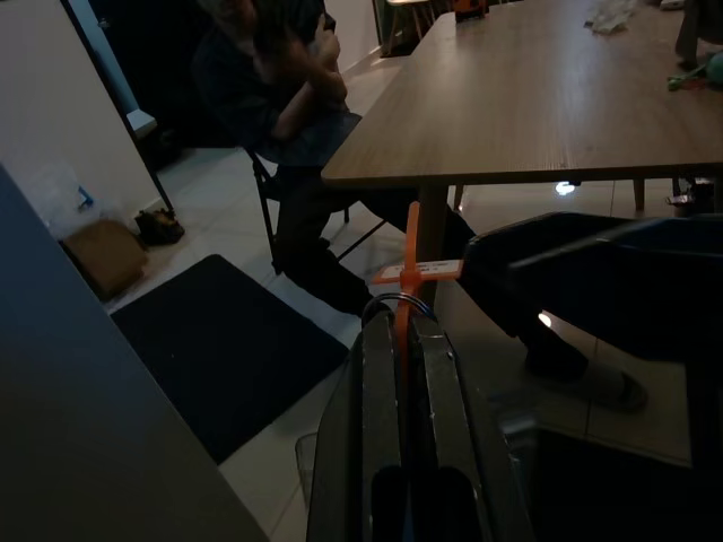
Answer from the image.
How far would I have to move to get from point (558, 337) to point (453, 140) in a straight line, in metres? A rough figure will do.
~0.67 m.
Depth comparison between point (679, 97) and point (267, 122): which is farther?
Point (267, 122).
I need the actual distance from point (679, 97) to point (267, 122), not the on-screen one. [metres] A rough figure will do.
~1.00 m.
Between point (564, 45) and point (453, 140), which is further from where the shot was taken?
Point (564, 45).
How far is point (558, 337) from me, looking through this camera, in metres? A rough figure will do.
~1.12 m.
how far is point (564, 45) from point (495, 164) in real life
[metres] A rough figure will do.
~0.53 m.
